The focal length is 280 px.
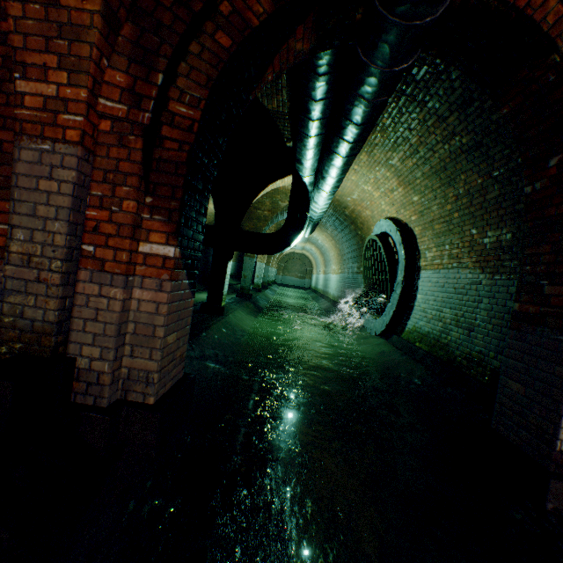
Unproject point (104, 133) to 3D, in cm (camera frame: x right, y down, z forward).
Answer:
(-131, -110, 208)

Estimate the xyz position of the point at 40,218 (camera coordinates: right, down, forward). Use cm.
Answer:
(-172, -45, 202)

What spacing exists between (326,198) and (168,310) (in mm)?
5873

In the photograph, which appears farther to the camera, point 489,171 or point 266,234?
point 266,234

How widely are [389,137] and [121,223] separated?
5.28 m

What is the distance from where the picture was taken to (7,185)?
221cm

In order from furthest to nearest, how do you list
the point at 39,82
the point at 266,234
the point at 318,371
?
the point at 266,234 → the point at 318,371 → the point at 39,82

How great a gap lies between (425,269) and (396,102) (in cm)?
336

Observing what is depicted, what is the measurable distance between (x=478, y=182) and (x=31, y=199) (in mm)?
5464

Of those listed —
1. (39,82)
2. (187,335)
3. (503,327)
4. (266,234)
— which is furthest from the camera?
(266,234)

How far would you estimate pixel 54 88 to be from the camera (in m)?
1.95

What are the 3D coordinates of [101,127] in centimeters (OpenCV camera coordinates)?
(-133, -114, 208)

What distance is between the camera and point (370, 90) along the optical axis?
9.91ft

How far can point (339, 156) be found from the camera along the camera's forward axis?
470 centimetres

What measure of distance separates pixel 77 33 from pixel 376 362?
255 inches

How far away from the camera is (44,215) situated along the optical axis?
2014 mm

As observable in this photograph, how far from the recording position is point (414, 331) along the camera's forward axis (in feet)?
20.6

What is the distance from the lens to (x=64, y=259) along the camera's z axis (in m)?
2.03

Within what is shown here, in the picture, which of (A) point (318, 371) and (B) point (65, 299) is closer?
(B) point (65, 299)

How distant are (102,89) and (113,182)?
66 cm

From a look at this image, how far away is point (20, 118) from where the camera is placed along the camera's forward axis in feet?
6.49

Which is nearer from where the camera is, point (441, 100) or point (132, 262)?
point (132, 262)

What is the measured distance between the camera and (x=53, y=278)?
2029 mm
